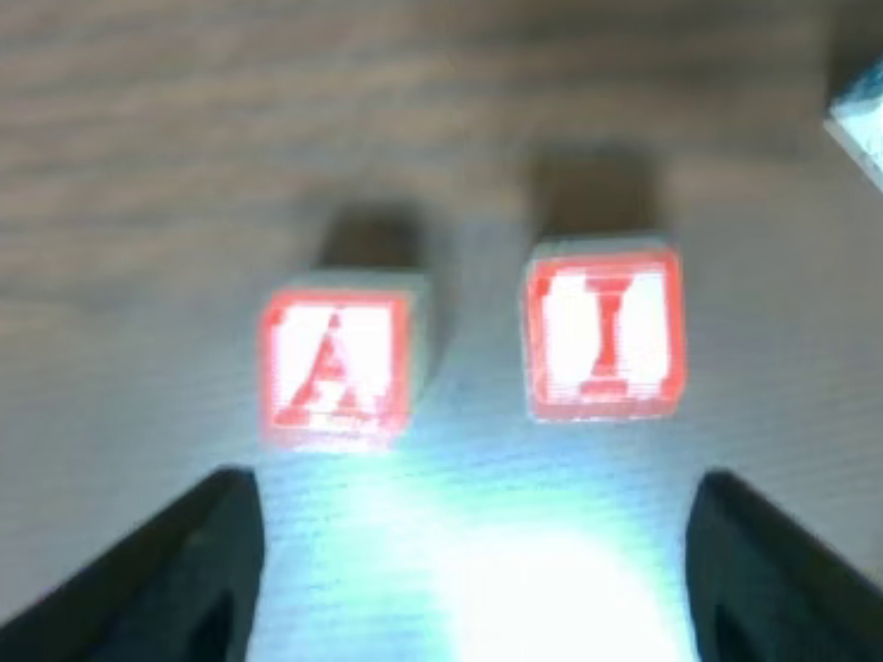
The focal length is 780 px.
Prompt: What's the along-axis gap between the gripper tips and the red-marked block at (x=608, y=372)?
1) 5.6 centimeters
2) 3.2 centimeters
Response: 1

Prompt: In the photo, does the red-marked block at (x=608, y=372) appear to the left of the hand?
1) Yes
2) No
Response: 2

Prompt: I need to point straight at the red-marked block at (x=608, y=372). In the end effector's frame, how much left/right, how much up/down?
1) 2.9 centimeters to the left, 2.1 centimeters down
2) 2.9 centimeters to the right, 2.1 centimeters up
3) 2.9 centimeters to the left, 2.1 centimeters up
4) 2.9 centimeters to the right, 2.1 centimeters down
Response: 4

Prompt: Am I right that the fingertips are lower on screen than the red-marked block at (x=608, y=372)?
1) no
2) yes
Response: 2

